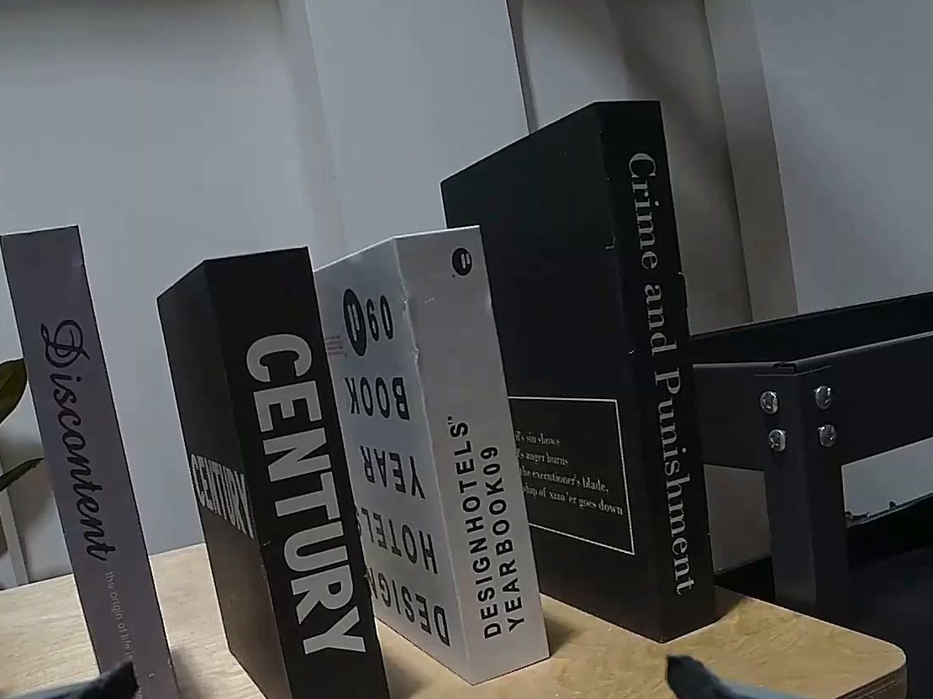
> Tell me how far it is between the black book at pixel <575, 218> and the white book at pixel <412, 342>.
That's roughly 0.108 m.
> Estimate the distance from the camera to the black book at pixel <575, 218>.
Depth: 0.407 m.
